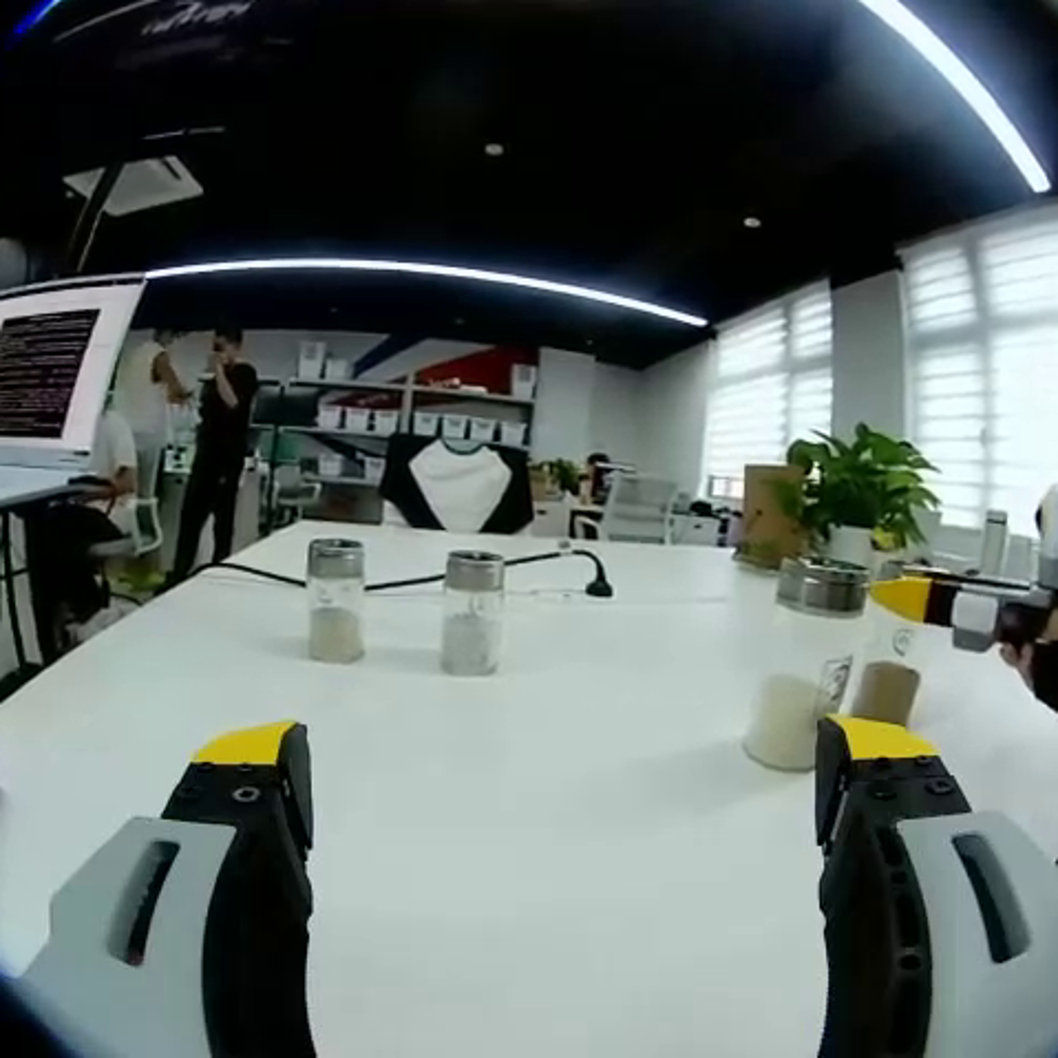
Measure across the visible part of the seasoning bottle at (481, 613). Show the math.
Real span ≈ 4.2 cm
Endpoints: (445, 612), (502, 614)
Span in the image = sqrt((502 - 445)^2 + (614 - 612)^2) = 57 px
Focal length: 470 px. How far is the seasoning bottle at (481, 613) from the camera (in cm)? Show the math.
Depth = focal length * real span / span in the image = 470 * 4.2 / 57 = 34.6 cm
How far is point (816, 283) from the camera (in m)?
2.76
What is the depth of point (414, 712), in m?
0.26
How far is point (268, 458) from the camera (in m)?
3.22
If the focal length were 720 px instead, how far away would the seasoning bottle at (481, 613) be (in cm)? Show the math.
Depth = focal length * real span / span in the image = 720 * 4.2 / 57 = 53.1 cm
